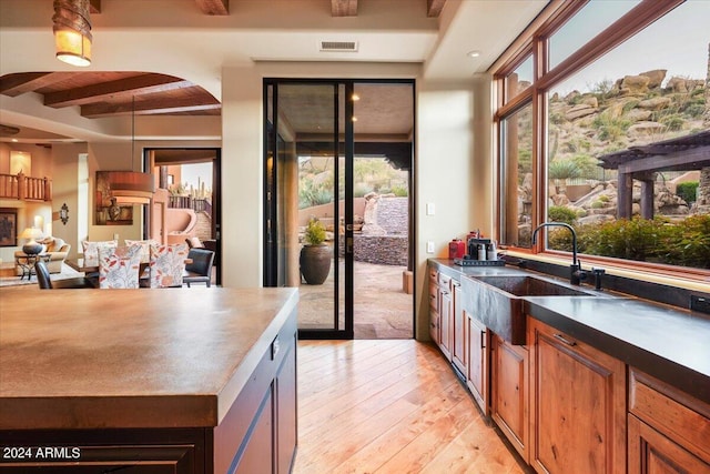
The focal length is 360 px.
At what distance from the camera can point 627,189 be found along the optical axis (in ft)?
6.76

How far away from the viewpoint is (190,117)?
674 centimetres

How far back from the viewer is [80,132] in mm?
6539

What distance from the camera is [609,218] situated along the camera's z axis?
221cm

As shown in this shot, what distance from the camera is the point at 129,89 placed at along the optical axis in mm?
5055

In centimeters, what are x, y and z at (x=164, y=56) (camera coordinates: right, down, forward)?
(-189, -180, 361)

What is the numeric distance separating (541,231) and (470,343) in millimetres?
1129

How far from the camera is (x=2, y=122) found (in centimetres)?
591

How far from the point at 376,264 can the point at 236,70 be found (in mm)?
8557

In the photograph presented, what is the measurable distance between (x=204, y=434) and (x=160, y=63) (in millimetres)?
4176

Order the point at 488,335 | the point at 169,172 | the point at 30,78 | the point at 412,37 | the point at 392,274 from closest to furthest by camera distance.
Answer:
the point at 488,335, the point at 412,37, the point at 30,78, the point at 392,274, the point at 169,172

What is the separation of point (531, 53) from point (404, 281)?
4.76 meters

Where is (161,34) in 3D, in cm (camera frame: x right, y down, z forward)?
(-172, -179, 322)

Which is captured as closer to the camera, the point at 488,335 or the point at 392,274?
the point at 488,335

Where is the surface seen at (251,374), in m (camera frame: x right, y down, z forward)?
(-0.27, 0.36, 0.94)

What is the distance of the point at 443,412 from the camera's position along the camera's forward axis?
241 centimetres

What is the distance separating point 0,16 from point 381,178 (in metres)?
11.9

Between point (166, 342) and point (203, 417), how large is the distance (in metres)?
0.39

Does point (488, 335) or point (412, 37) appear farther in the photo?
point (412, 37)

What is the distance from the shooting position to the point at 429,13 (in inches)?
124

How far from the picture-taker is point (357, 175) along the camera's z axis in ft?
46.6

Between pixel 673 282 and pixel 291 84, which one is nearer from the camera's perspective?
pixel 673 282

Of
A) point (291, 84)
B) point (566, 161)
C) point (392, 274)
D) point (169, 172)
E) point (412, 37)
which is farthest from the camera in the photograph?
point (169, 172)
